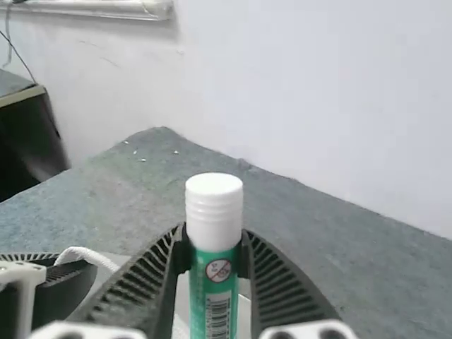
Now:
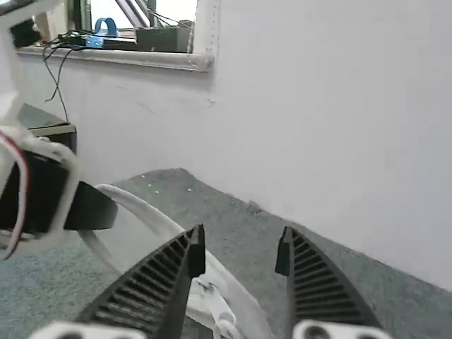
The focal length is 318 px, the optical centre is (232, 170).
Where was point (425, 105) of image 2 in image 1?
[406, 46]
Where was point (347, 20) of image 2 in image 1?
out of view
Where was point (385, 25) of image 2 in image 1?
out of view
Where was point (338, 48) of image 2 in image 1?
out of view
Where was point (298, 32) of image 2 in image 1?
out of view
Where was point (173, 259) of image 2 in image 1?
on the gripper
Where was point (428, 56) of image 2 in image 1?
out of view
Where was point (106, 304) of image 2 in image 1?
on the gripper
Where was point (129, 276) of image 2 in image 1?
on the gripper
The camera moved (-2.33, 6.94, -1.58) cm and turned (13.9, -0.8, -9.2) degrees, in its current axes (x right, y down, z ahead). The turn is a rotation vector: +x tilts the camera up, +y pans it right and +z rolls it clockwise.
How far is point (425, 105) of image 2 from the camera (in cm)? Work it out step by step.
Same point in image 1: (406, 46)
Lens distortion: small
Corrected for the turn = (406, 46) rotated by (-13.9, 0.8, 9.2) degrees = (414, 156)
Parallax in y = 156 - 105 = 51 px
Pixels from centre = 156 - 170 = -14 px
Depth = (focal length × move down - pixels from centre × move ahead) / parallax = (318 × 6.94 - (-14) × (-1.58)) / 51 = (2206.92 - 22.12) / 51 = 2184.8 / 51 = 42.8 cm
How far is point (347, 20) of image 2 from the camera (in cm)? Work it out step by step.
Same point in image 1: out of view, so can't triangulate
Estimated depth ≈ 47.0 cm
